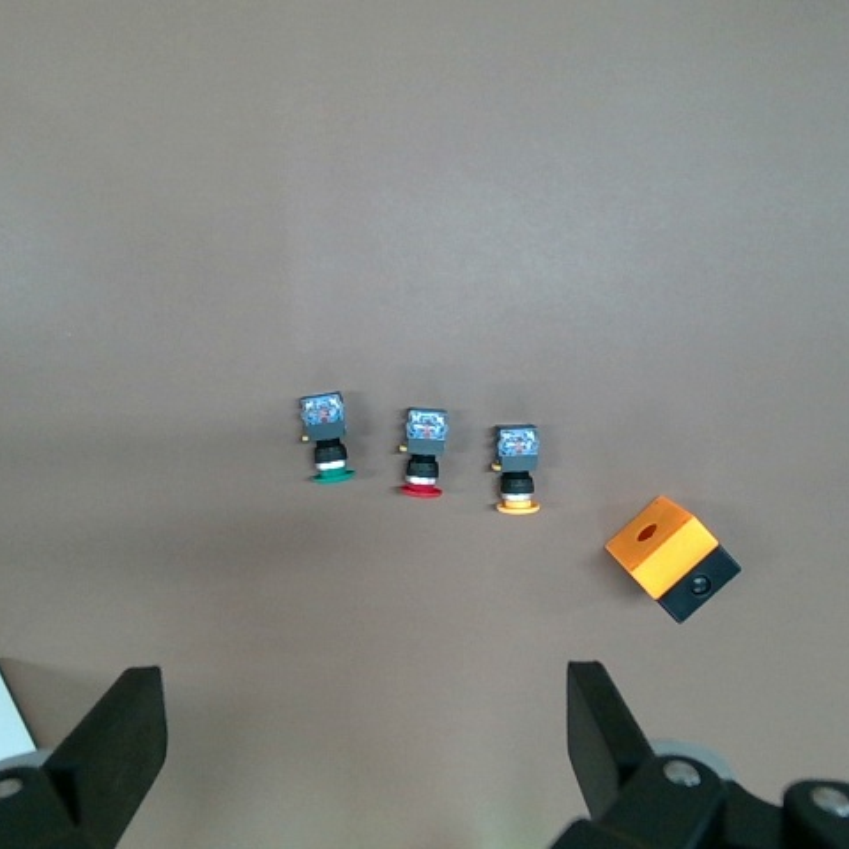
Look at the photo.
> Is the gap between the fingertips and the button @ 322,434 smaller than 560mm? Return JSON.
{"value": true}
